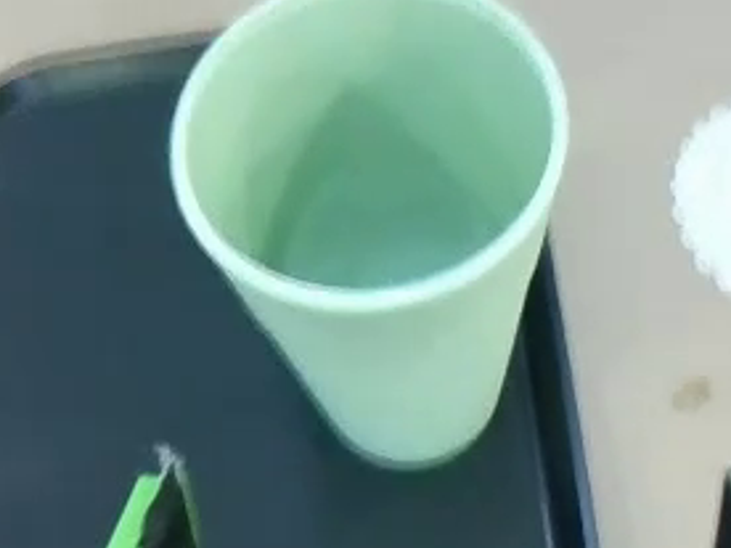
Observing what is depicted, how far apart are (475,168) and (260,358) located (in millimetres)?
122

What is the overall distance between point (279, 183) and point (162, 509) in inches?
5.90

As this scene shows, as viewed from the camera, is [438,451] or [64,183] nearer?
[438,451]

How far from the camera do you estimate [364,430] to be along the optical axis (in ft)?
0.969

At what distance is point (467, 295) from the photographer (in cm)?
19.3

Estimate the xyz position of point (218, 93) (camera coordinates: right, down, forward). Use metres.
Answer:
(-0.035, -0.042, 0.222)

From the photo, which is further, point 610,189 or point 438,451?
point 610,189

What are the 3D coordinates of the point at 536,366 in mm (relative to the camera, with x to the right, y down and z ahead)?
(60, 33, 336)

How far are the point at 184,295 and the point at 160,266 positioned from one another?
0.017 m

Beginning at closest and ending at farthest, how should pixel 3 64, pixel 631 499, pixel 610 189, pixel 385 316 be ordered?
1. pixel 385 316
2. pixel 631 499
3. pixel 610 189
4. pixel 3 64

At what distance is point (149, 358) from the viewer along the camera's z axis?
358 millimetres

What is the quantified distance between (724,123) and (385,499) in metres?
0.207

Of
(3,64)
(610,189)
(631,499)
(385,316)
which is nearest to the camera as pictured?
(385,316)

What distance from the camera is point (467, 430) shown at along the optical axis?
311mm

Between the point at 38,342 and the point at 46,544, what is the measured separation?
0.265ft

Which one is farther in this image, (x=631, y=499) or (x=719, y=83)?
(x=719, y=83)

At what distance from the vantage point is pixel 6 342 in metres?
0.369

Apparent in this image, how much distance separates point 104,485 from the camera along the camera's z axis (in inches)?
13.29

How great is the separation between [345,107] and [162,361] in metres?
0.145

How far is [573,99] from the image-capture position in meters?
0.391

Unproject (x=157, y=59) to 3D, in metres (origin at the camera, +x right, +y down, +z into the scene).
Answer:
(-0.094, -0.095, 0.416)

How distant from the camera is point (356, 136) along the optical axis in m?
0.271

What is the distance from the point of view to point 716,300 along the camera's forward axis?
344 mm
